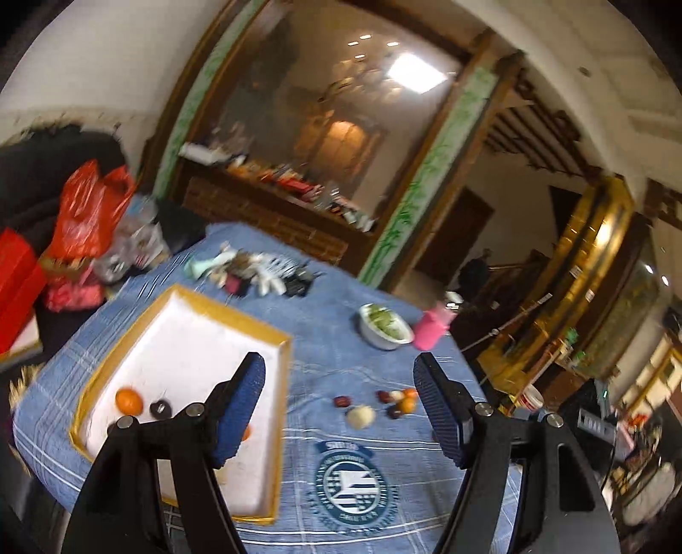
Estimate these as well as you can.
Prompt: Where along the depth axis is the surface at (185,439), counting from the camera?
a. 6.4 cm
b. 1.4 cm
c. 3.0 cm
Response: a

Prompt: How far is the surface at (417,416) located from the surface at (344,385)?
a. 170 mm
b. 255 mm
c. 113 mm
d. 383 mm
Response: a

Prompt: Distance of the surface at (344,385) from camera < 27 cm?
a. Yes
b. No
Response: b

